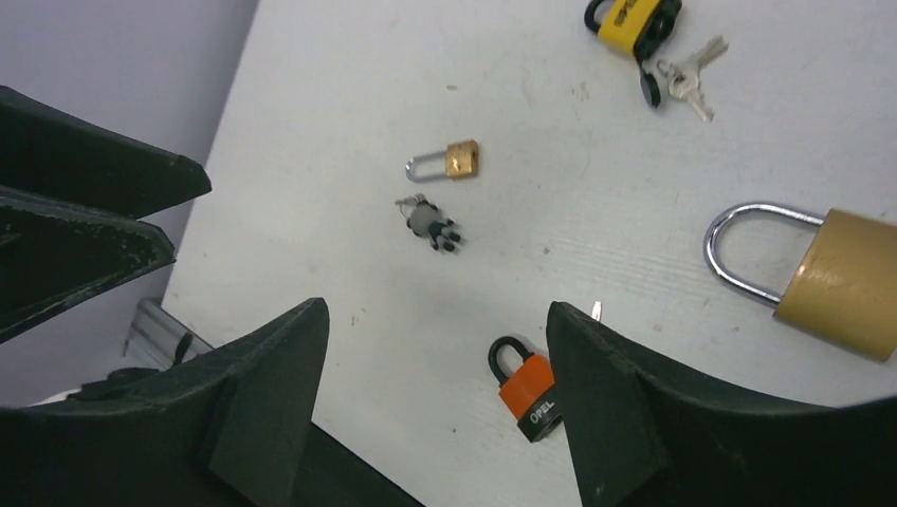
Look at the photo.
Operator: Exercise: find the lateral displacement from the fingertips to the brass padlock seen at column 836, row 303. Give it in centimeters. Answer in JSON. Count right as positive.
Robot: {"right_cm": 20}
Operator: How much does the wrist need to advance for the fingertips to be even with the orange padlock seen at column 528, row 388 in centimeters? Answer in JSON.
Robot: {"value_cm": 5}
Operator: Ignoring left-right and up-down, how far ahead of the fingers along the gripper's axis is the brass padlock seen at column 836, row 303 in centimeters? Answer in JSON.
Robot: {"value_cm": 5}
Operator: Approach-axis distance from fingertips to the panda charm seen at column 427, row 224, please. Give it in centimeters. Answer in JSON.
Robot: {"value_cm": 19}
